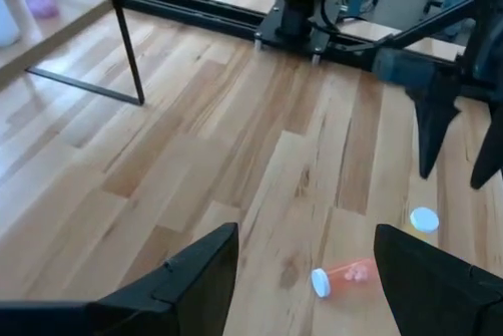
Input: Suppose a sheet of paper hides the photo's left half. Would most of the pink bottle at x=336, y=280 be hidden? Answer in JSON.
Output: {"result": "no"}
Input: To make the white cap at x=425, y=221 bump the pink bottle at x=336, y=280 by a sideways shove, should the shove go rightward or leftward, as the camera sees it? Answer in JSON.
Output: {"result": "leftward"}
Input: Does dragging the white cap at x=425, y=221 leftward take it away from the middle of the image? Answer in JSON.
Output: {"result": "no"}
